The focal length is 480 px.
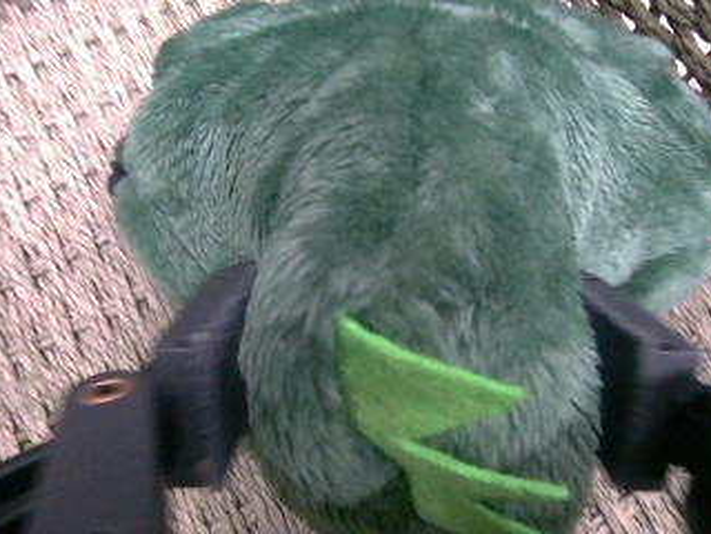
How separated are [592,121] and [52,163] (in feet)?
0.579

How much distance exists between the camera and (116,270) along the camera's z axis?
164mm

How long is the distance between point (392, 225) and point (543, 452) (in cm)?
4.0

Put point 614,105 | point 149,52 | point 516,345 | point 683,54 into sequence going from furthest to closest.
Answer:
point 149,52, point 683,54, point 614,105, point 516,345

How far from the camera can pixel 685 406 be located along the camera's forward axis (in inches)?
2.76

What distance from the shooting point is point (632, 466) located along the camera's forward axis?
0.072 metres

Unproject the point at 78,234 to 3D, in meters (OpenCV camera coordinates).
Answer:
(-0.096, -0.011, 0.168)

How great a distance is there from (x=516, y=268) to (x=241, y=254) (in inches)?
1.92

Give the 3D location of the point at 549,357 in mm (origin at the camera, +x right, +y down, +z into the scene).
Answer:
(28, 13, 69)

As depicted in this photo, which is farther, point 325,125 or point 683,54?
point 683,54

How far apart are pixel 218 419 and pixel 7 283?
0.135 metres

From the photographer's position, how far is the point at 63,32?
0.617 feet

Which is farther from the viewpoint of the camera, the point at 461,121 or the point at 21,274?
the point at 21,274

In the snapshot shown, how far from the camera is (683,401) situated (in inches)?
2.75

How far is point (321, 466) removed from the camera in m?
0.074

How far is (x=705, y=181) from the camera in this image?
9.3cm

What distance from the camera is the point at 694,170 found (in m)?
0.092

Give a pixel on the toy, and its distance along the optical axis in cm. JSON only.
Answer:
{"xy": [421, 223], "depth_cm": 7.4}
